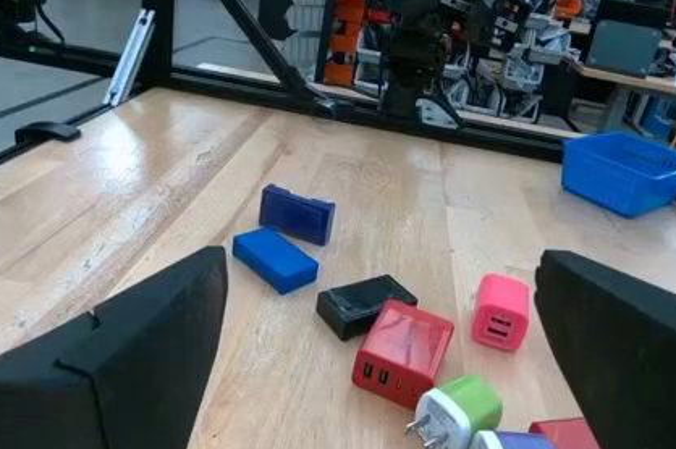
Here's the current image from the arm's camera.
> Approaching the blue block at (262, 247) to sweep it over to the green block at (466, 390): come at it from the left or right, in camera terms?
left
> If I tell a helper to swap the red plug adapter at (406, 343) with the red block at (568, 432), in which direction would they carry the red plug adapter across the image, left or right?
right
> Someone named the side of the red block at (568, 432) that the red plug adapter is on and got it right. Which side did they name, right or left?
left
> Moving straight from the camera at a steady speed, which of the blue block at (262, 247) or the red block at (568, 432) would be reached sooner?
the red block
> Does nudging the blue block at (262, 247) on its right side, as the camera sees it, move it farther or closer, relative to the green block at (466, 390)?
farther
> For an observer way out past the blue block at (262, 247) and the green block at (466, 390), facing the camera, which would be the foreground object, the green block at (466, 390) or the blue block at (262, 247)?
the blue block
